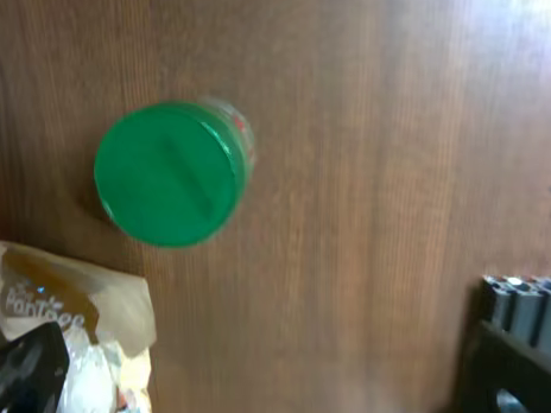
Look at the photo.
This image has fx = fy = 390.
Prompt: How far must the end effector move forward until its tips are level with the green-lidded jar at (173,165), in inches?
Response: Something like 3.6 inches.

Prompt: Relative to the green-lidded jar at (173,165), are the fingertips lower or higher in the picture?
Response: The fingertips are lower in the picture.

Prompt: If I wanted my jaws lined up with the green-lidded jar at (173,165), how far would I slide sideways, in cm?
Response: Looks like 4.3 centimeters left.

